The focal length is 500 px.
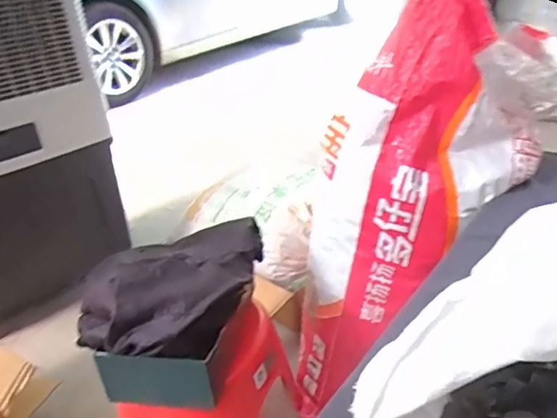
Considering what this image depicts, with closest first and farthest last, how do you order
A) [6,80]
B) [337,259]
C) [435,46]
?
[435,46], [337,259], [6,80]

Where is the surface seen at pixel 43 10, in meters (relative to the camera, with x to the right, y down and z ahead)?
(-0.533, -0.450, 1.137)

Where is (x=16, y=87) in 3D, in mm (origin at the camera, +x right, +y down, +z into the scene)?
(-624, -290, 1199)

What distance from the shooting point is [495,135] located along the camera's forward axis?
0.832 meters

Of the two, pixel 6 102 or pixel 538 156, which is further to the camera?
pixel 6 102

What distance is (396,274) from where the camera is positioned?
2.960 feet

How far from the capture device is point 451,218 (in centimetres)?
83.4

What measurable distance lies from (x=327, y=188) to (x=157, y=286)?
365 mm

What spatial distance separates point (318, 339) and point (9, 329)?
101.4 cm

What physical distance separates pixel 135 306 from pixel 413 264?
471 mm

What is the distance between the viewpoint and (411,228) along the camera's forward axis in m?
0.857

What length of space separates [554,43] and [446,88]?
0.248 metres

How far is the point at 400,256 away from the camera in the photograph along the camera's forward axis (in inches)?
34.92

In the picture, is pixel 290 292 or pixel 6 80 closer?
pixel 6 80

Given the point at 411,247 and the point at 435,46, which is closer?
the point at 435,46

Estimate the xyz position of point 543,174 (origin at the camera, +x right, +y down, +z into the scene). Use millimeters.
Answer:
(462, -59, 873)

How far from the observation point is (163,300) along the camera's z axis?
0.781 metres

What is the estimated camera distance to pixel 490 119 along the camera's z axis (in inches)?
31.21

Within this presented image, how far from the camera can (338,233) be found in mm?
938

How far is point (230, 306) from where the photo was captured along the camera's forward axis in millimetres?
820

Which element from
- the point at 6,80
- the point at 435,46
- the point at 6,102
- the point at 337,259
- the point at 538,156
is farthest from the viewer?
the point at 6,102

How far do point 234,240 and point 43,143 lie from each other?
0.653 metres

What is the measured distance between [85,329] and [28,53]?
75.4 cm
